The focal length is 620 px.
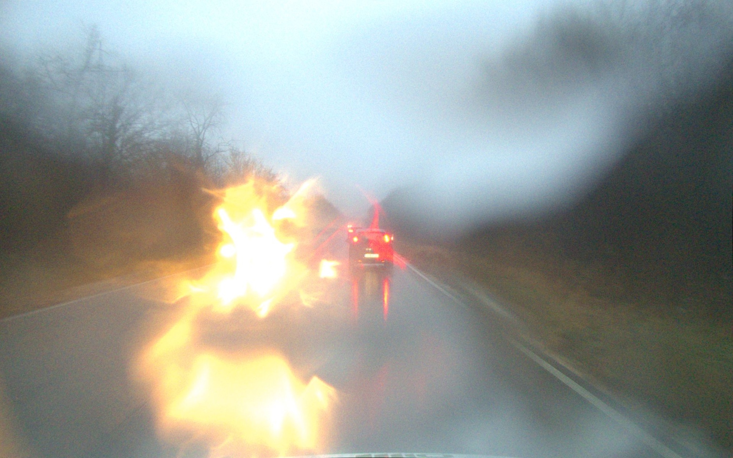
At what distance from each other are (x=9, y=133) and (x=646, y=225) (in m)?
18.8

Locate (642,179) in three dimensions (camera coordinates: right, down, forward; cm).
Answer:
(677, -109, 1547)

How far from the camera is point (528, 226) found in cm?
2417

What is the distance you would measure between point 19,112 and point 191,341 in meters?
14.8

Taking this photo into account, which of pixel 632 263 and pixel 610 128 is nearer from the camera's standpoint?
pixel 632 263

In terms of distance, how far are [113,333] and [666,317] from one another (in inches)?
367

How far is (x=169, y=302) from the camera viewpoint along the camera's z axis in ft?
40.0

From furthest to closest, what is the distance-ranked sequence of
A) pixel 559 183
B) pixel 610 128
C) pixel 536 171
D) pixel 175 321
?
1. pixel 536 171
2. pixel 559 183
3. pixel 610 128
4. pixel 175 321

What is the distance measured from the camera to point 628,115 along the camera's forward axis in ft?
50.6

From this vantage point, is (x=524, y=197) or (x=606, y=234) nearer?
(x=606, y=234)

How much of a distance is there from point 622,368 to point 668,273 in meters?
9.34

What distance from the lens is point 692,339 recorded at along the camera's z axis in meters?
9.67

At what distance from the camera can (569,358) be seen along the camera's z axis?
7.50 meters

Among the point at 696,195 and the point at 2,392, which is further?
the point at 696,195

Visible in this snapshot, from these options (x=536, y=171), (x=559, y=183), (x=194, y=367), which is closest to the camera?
(x=194, y=367)

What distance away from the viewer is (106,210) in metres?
25.1

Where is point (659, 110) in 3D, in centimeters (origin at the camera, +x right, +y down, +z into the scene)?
(681, -260, 1463)

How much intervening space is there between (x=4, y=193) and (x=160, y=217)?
1390 centimetres

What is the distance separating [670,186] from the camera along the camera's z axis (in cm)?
1318

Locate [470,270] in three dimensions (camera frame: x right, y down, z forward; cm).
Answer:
(329, 147, 2079)

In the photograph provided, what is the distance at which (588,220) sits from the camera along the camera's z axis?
18.0 metres

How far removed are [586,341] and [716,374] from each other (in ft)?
6.22

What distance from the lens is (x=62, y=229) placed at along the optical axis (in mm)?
21074
